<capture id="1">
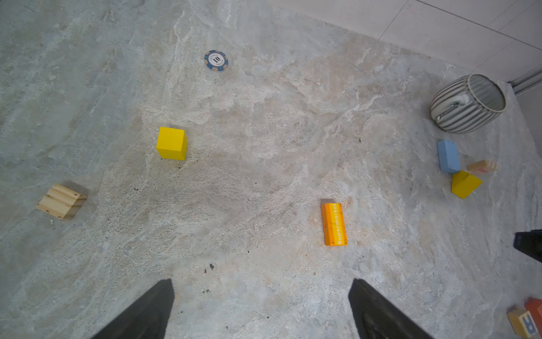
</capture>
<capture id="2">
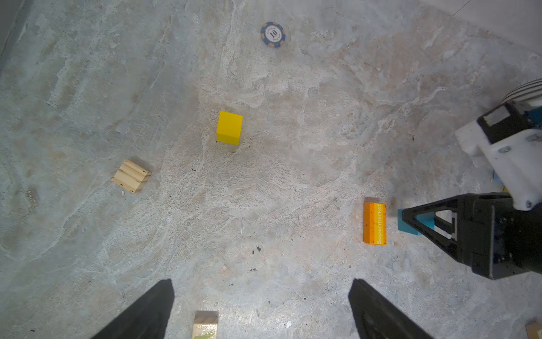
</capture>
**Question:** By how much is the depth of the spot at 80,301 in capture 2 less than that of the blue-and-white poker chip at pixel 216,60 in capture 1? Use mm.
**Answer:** 110

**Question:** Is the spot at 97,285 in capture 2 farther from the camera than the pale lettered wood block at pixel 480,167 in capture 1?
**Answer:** No

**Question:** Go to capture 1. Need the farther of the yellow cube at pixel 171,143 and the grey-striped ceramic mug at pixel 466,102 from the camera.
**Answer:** grey-striped ceramic mug

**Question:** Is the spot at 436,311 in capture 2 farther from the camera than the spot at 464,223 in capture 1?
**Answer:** No

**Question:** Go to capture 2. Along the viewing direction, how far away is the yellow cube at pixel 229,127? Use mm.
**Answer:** 246

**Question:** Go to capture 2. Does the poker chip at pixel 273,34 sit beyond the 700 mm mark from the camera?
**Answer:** No

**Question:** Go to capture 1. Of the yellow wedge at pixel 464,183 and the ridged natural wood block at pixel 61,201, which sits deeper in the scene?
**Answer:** yellow wedge

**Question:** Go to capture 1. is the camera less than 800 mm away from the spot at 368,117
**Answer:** Yes

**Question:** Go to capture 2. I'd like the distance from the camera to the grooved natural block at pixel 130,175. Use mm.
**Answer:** 232

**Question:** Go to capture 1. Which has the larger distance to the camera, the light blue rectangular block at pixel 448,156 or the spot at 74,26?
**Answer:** light blue rectangular block at pixel 448,156

